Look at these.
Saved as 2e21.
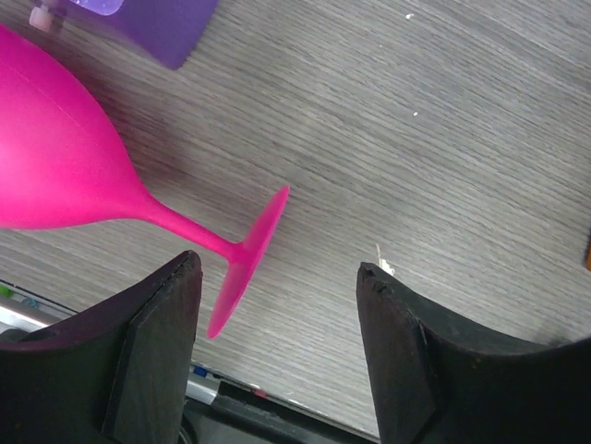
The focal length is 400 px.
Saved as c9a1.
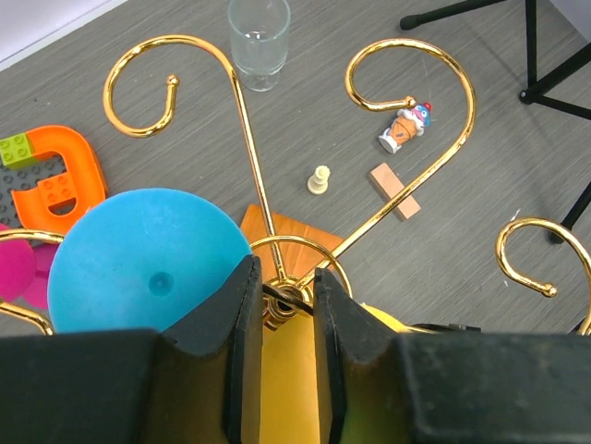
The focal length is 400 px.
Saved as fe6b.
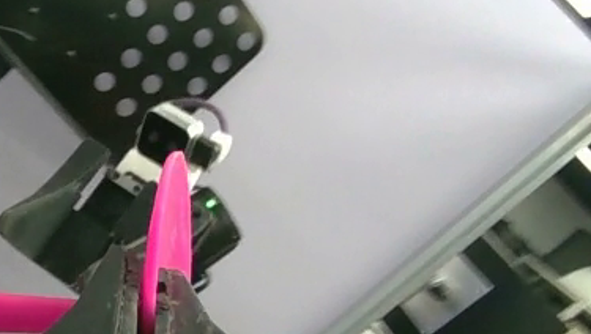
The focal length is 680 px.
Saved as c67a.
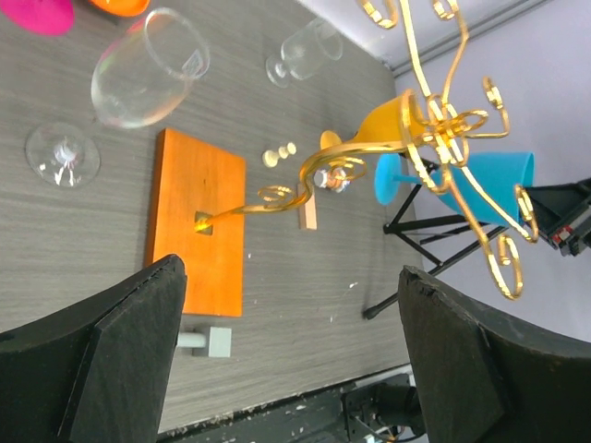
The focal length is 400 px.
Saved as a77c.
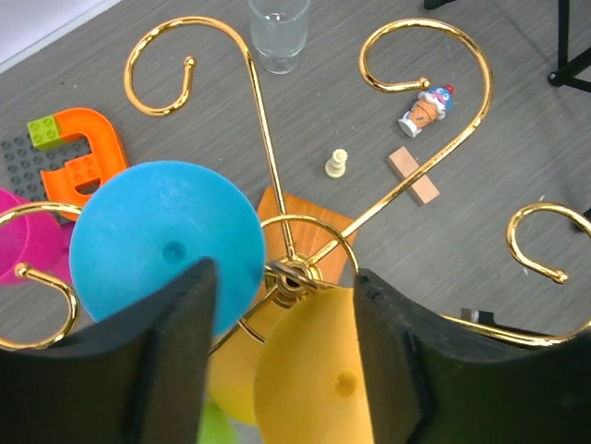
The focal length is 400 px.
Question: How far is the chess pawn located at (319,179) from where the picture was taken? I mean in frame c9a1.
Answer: 469 millimetres.

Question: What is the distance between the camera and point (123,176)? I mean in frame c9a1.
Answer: 495 millimetres.

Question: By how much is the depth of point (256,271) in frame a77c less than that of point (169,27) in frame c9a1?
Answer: 381 millimetres.

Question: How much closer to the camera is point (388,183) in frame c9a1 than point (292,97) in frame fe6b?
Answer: 405 millimetres.

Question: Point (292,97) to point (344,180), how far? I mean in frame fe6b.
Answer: 129 millimetres.

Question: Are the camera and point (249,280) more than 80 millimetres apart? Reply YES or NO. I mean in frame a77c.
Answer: YES.

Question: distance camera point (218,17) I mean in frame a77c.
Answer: 542 millimetres.

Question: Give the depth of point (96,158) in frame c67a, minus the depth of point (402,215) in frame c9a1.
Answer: -86 millimetres.

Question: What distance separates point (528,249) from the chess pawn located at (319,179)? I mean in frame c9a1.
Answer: 293 millimetres.

